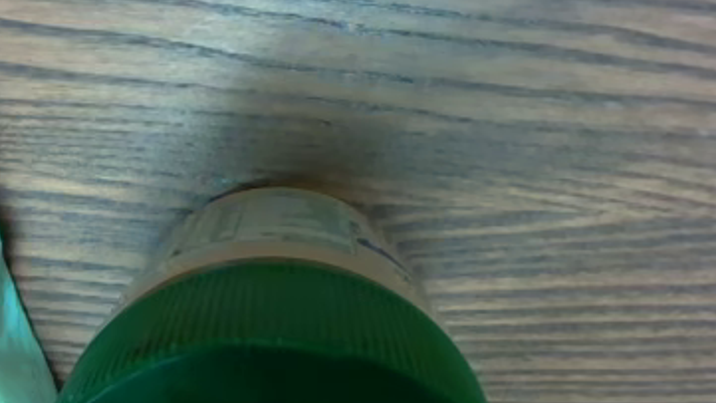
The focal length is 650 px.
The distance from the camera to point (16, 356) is 14.2 centimetres.
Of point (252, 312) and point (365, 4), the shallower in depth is point (252, 312).
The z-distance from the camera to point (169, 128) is 14.7 centimetres.
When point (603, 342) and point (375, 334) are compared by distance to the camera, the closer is point (375, 334).
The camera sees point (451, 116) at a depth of 15.2 centimetres.
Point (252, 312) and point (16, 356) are 10.1 centimetres apart.
